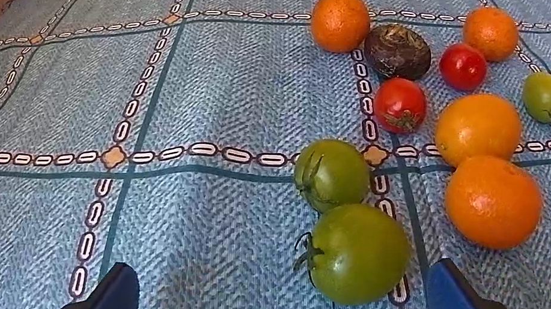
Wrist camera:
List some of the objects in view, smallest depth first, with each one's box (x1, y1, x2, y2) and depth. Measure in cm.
green tomato: [297, 203, 411, 305]; 11.0 cm
orange fruit: [444, 155, 543, 250]; 12.0 cm
green tomato: [293, 139, 370, 214]; 13.5 cm
orange fruit: [434, 94, 521, 167]; 14.5 cm
red tomato: [373, 77, 427, 134]; 16.4 cm
red tomato: [439, 43, 487, 92]; 18.3 cm
dark avocado: [364, 23, 431, 80]; 19.2 cm
orange fruit: [463, 7, 519, 62]; 19.6 cm

